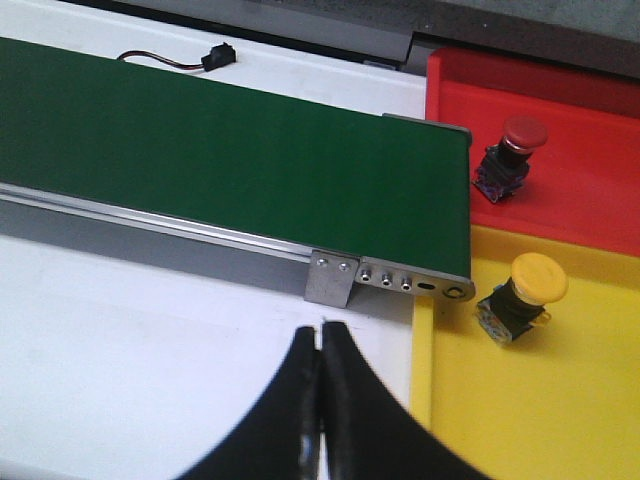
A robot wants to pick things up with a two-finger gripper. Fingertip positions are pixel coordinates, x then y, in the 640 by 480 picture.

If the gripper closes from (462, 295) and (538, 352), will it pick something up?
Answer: No

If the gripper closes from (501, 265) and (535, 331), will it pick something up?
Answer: Yes

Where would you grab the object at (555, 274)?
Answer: [[487, 270], [558, 327]]

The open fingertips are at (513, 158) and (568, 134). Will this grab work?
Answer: No

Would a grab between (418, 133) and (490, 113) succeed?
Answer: No

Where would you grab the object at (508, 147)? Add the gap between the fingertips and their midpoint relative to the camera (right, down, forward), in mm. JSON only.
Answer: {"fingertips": [[481, 139], [543, 168]], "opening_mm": 59, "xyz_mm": [174, -67, 442]}

